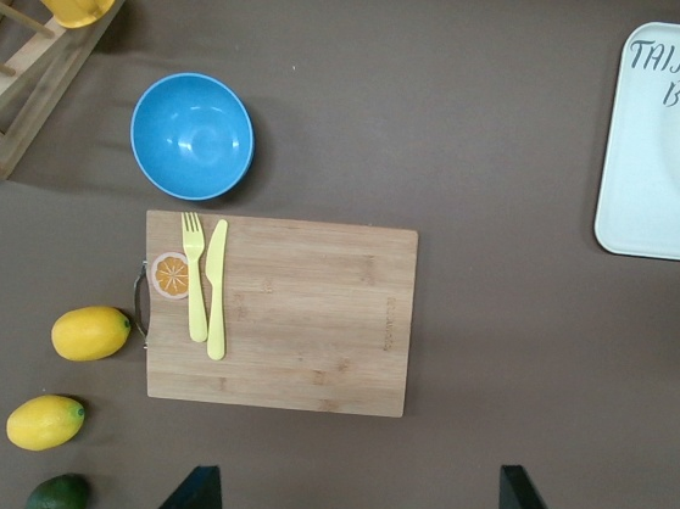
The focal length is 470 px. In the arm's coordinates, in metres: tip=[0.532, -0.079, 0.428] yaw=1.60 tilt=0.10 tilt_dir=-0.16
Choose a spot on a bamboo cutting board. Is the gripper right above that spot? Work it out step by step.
Bamboo cutting board: at (318, 292)
Where the gripper would land: (389, 284)
Gap right in the picture ~ -0.086 m
Gap up in the picture ~ -0.008 m
Picture right, in the arm's axes = (cos(yaw), sin(yaw)) = (cos(1.60), sin(1.60)) = (-0.029, 1.000)
Picture up, in the arm's axes = (-sin(yaw), cos(yaw)) = (-1.000, -0.029)
Move = gap right * picture right + gap up * picture up = -0.086 * (-0.029, 1.000) + (-0.008) * (-1.000, -0.029) = (0.010, -0.086) m
Goal = tip + move = (0.532, -0.079) + (0.010, -0.086) = (0.542, -0.165) m
Distance to move = sqrt(0.010**2 + (-0.086)**2) = 0.087 m
Lined up (within 0.02 m)? 0.087 >= 0.02, so no
